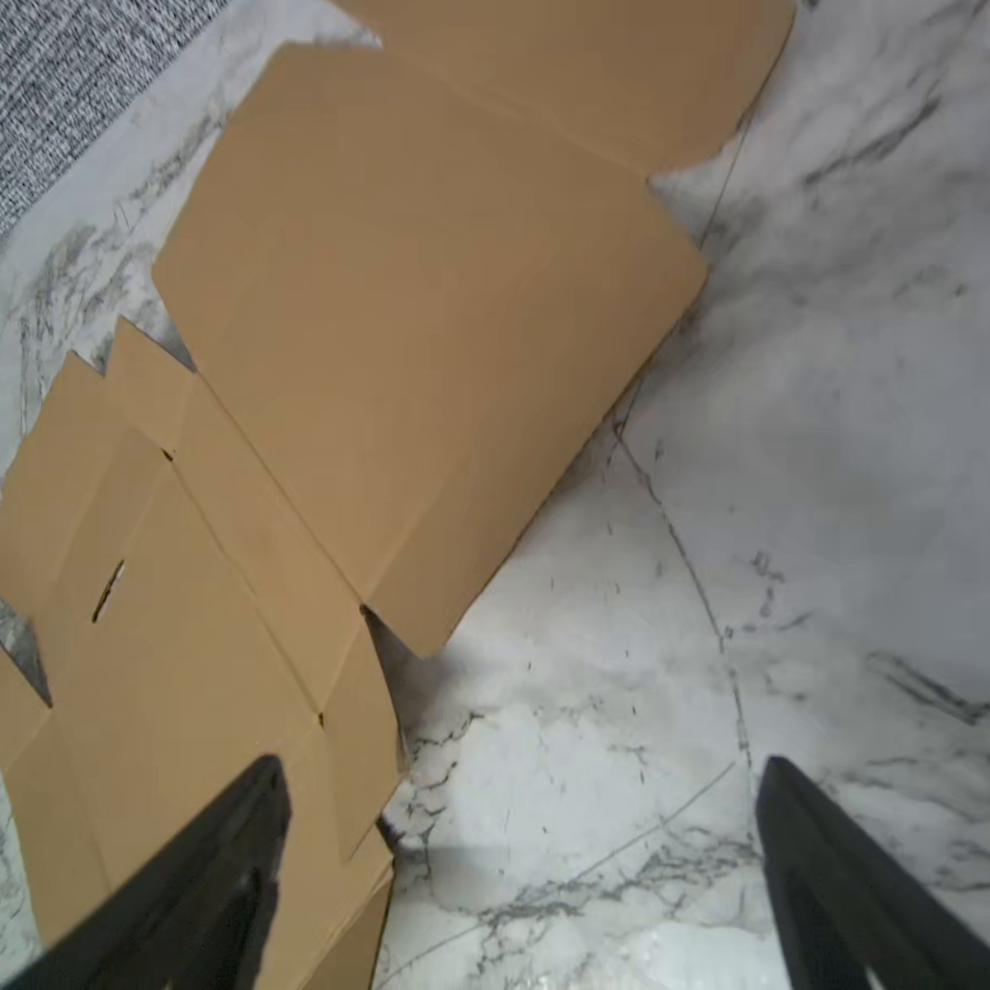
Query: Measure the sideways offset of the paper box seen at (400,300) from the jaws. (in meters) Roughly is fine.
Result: left 0.05
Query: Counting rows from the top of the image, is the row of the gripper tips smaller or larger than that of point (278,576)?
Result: larger
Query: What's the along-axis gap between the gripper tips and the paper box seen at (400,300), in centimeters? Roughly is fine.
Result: 14
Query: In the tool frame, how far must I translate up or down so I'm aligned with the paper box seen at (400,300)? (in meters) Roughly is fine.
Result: up 0.05
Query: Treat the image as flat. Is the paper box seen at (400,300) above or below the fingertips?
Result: above
